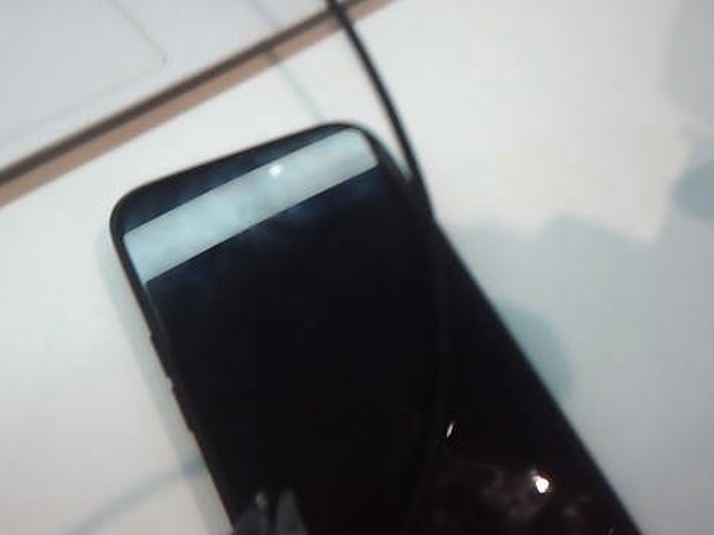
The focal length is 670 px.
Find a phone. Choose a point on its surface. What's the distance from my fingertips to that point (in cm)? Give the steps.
Where the fingertips would meet: at (274, 529), depth ~ 9.5 cm
Phone: at (276, 260), depth ~ 17.6 cm
Ahead = object depth - fingertip depth = 17.6 - 9.5 = 8.1 cm
Right of the fingertips ~ -0.8 cm
Down from the fingertips ~ -3.7 cm
Total distance = sqrt(ahead**2 + right**2 + down**2) = sqrt(8.1**2 + (-0.8)**2 + (-3.7)**2) = 8.9 cm
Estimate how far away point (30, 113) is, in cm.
19.5
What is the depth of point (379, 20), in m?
0.236
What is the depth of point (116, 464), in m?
0.158
